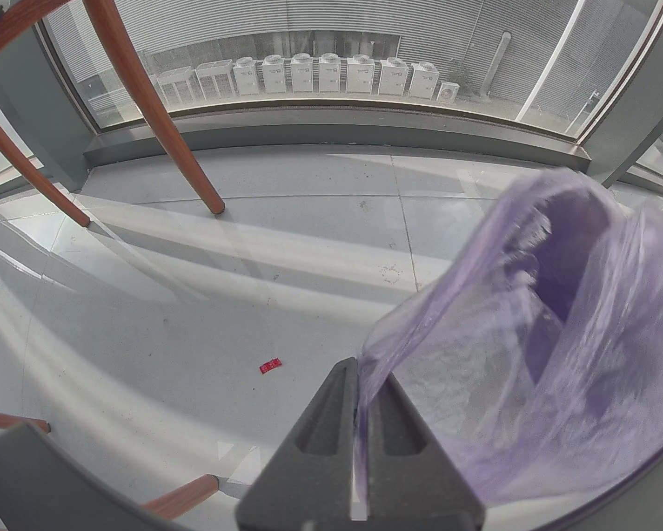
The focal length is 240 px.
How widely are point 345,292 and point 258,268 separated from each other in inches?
5.34

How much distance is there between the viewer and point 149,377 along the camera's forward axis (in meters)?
0.295

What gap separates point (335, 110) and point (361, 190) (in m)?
0.190

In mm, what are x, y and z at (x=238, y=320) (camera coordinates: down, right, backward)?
(79, -132, -333)

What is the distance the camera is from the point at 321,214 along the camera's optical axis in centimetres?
40.1

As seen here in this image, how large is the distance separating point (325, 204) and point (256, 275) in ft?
0.542

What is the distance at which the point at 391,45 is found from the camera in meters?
0.328

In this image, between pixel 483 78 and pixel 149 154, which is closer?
pixel 483 78

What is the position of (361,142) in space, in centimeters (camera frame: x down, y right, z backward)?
(-25.5, 6.1, -46.2)

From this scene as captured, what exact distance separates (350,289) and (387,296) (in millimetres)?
55

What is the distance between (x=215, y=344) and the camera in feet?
1.046

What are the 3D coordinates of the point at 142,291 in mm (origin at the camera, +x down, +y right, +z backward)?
(49, -311, -345)

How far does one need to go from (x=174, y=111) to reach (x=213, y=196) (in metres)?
0.308

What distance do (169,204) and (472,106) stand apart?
2.242ft

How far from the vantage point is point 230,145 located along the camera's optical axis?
46.1 centimetres

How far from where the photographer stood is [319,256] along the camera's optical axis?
0.372m

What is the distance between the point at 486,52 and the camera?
30.6 centimetres

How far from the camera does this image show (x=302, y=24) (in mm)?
297

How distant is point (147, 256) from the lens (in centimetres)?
36.8

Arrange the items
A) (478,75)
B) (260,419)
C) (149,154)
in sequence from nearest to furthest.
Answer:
(260,419) < (478,75) < (149,154)

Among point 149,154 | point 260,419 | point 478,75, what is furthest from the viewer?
point 149,154

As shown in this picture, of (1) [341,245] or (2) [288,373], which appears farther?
(1) [341,245]

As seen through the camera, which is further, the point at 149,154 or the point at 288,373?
the point at 149,154
